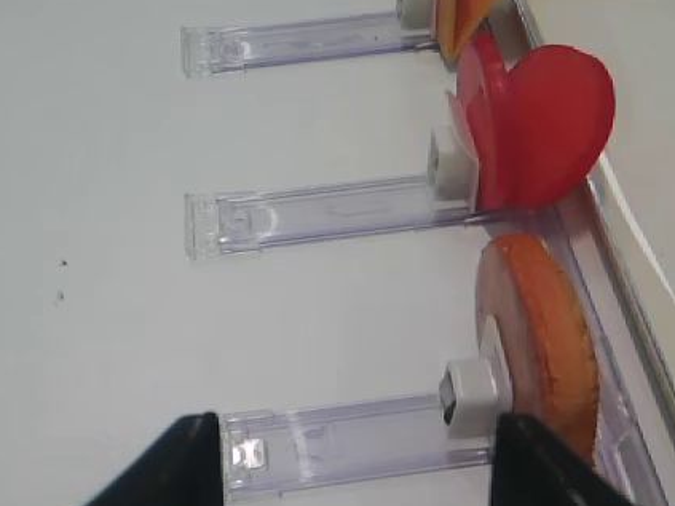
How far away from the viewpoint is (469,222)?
401 mm

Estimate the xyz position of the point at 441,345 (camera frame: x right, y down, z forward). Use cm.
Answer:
(4.8, 4.3, 35.9)

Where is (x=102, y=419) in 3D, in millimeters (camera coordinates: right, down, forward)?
(-103, 73, 346)

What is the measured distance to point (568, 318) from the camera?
25.1cm

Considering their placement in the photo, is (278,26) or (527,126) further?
(278,26)

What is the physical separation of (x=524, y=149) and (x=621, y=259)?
0.071 metres

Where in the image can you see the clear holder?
[335,439]

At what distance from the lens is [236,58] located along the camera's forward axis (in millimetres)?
485

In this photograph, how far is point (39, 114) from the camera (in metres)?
0.464

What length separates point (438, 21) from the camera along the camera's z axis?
463 mm

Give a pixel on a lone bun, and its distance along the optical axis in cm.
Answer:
[536, 342], 25.0 cm

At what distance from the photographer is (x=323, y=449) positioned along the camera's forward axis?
1.087 ft

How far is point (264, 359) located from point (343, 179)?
0.115 m

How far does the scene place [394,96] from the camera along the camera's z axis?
0.458 m

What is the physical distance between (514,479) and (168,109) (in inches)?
15.56

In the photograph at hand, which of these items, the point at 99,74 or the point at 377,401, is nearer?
the point at 377,401

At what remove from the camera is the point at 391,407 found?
1.117 ft

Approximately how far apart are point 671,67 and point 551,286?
0.870 ft

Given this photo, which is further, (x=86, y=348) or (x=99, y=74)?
(x=99, y=74)
